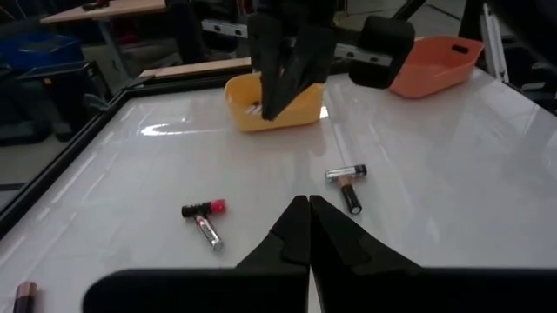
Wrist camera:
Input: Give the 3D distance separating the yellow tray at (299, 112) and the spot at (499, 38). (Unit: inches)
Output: 15.7in
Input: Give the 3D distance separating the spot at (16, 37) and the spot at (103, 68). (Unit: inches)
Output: 31.3in
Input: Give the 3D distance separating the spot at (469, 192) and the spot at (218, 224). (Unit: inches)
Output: 10.9in
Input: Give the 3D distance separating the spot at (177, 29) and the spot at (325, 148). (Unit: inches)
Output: 55.8in
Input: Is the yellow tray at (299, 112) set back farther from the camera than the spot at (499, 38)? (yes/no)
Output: No
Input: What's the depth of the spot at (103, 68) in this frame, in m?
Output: 3.164m
